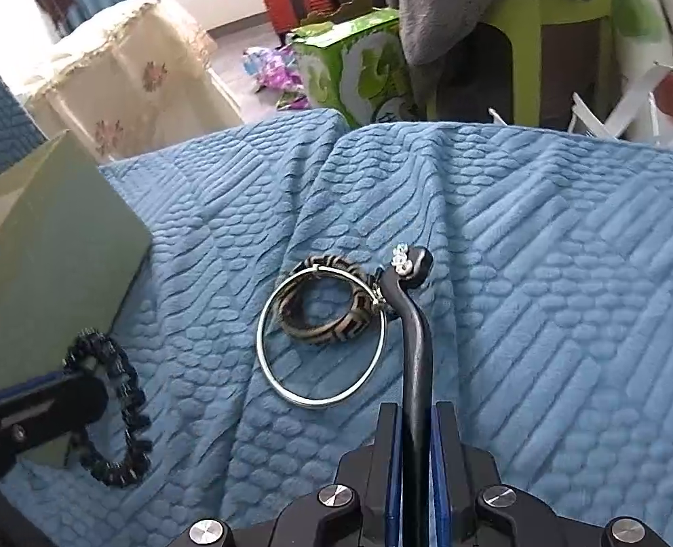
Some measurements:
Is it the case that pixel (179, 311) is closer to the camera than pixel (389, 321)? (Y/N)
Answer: N
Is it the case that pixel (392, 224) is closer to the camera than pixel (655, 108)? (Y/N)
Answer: Y
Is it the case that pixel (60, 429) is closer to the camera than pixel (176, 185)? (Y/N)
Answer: Y
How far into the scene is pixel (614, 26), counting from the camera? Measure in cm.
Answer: 45.1
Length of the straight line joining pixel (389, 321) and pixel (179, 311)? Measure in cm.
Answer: 12.6
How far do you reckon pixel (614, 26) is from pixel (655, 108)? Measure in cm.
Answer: 16.4
